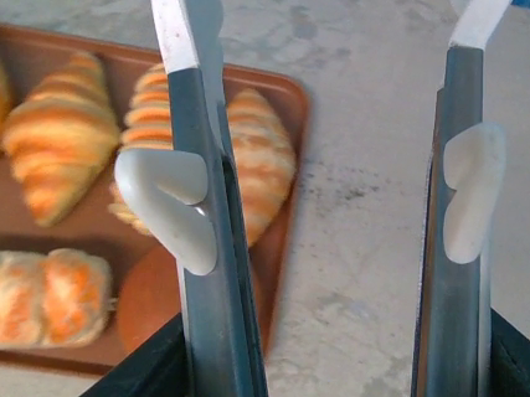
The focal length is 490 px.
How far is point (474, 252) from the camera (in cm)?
7.4
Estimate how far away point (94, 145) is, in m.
0.36
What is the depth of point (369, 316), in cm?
36.2
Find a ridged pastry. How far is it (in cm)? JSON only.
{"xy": [61, 138], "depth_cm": 34.7}
